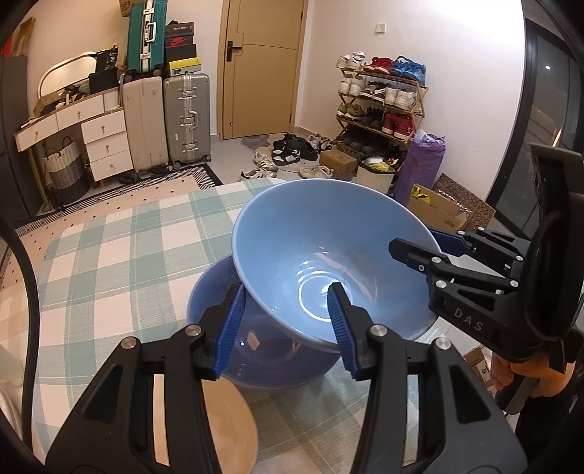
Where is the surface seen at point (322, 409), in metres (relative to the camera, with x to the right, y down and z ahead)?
(0.051, 0.254, 0.232)

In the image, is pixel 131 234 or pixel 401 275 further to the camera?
pixel 131 234

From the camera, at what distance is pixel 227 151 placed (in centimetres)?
218.3

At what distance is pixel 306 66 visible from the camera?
238.1cm

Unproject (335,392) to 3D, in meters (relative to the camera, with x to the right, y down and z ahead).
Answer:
(0.074, 0.238, 0.254)

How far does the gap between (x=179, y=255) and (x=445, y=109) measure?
2025 millimetres

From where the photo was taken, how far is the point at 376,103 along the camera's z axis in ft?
5.417

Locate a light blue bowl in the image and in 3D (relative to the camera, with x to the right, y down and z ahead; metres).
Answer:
(310, 248), at (0.025, 0.020, 0.215)

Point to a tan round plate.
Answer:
[226,430]

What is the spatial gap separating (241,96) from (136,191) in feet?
5.277

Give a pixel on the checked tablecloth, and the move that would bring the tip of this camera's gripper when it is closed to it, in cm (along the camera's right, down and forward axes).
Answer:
(110, 255), offset (-40.4, 2.9, 26.5)

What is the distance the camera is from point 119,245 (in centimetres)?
42.2

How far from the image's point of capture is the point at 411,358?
6.1 centimetres

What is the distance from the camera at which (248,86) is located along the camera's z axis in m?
2.209

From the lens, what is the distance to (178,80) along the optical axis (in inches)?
50.82

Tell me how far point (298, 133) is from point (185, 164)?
164.4cm

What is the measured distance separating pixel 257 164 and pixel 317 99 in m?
1.340

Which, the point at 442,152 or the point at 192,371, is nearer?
the point at 192,371

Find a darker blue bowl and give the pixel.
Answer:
(256, 357)

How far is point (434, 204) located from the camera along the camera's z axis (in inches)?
48.48

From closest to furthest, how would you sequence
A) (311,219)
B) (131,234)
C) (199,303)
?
(311,219)
(199,303)
(131,234)
